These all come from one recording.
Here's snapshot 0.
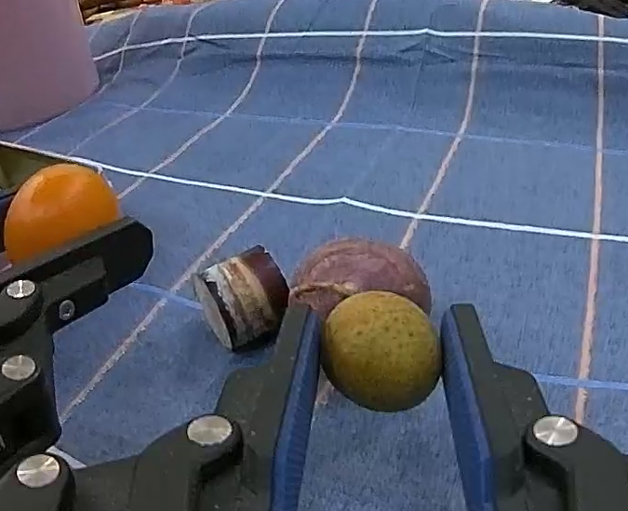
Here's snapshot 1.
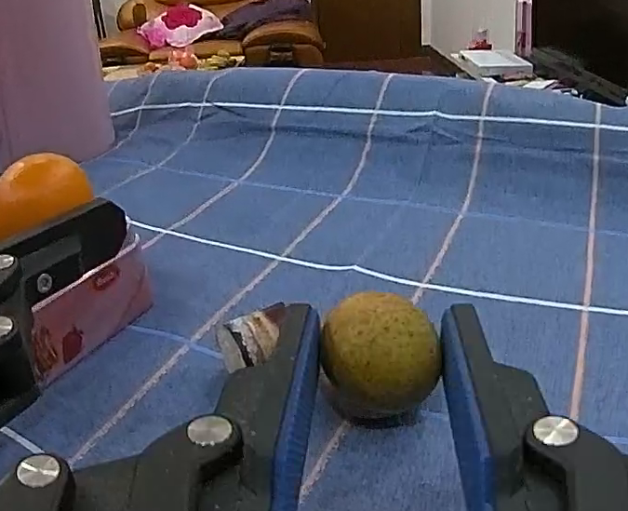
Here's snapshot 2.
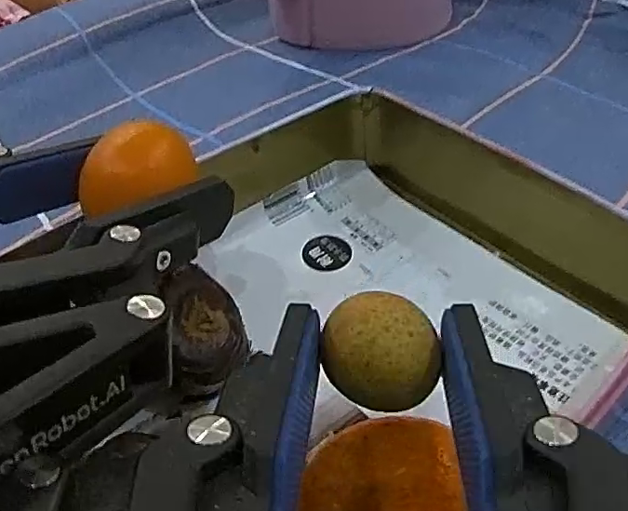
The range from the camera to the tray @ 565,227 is 0.18 m.
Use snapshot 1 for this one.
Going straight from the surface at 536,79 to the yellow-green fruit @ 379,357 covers 2.09 m.
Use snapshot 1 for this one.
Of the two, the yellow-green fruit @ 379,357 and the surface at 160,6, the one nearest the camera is the yellow-green fruit @ 379,357.
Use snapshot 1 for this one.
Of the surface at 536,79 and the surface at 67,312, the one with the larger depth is the surface at 536,79.
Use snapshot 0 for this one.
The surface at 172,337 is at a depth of 0.24 m.
